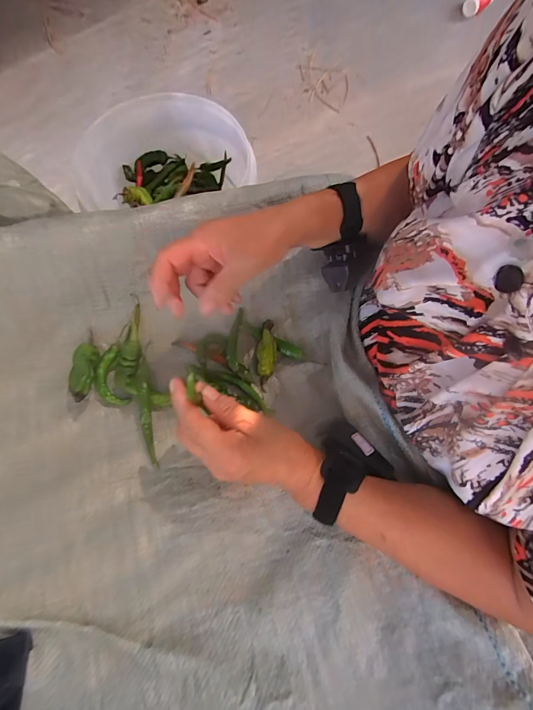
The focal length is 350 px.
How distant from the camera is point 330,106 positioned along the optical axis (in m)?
1.20

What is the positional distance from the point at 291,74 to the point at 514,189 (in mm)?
1344

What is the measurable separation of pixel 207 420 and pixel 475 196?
0.26 m

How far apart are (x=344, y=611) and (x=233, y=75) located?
1.59 metres

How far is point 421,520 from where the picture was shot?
298 millimetres

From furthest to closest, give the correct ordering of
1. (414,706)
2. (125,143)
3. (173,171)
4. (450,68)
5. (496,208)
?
(450,68)
(173,171)
(125,143)
(414,706)
(496,208)

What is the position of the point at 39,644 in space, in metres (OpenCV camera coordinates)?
(-0.205, 0.261, 0.316)

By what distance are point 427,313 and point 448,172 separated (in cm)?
12.3

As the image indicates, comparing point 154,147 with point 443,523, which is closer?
point 443,523

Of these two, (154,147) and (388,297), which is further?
(154,147)

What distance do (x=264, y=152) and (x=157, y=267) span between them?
0.99m

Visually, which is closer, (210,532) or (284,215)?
(284,215)

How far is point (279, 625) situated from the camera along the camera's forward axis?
0.33 meters

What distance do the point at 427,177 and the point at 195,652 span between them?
481 millimetres

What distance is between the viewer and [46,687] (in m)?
0.30

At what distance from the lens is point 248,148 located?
0.53 meters

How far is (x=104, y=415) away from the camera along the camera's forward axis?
0.39 m

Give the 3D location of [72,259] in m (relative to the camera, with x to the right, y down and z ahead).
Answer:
(-0.203, -0.100, 0.367)

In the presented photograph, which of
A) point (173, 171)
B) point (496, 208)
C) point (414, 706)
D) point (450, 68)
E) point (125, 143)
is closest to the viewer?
point (496, 208)

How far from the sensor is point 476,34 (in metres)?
1.26

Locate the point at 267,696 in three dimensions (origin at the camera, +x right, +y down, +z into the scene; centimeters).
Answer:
(0.1, 29.4, 30.2)

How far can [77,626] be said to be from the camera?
1.015 feet

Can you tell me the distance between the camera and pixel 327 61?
1.29m
